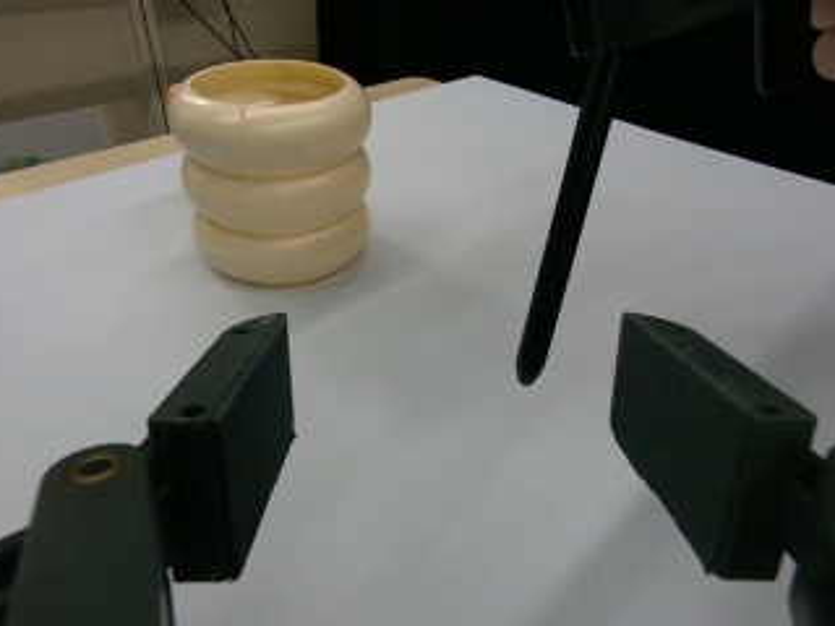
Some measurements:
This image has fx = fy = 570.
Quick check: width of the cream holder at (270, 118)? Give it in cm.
9.5 cm.

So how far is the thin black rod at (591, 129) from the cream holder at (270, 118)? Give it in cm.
16.8 cm.

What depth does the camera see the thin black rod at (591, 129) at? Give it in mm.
129 mm.

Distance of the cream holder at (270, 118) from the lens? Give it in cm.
25.3 cm.

